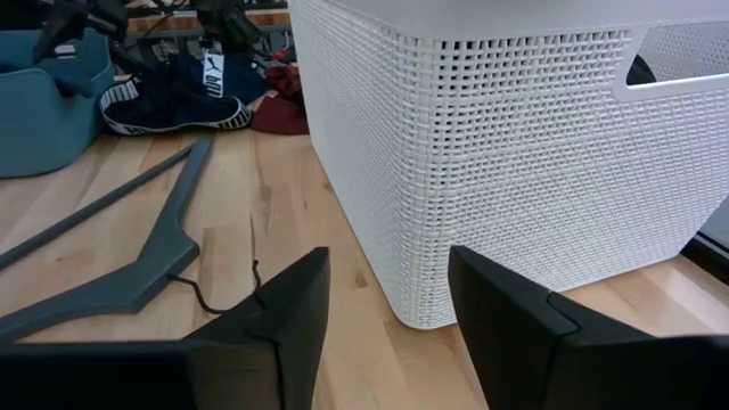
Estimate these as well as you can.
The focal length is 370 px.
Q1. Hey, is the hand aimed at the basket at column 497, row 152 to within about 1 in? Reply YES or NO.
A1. NO

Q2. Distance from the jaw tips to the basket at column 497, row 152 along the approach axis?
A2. 78 mm

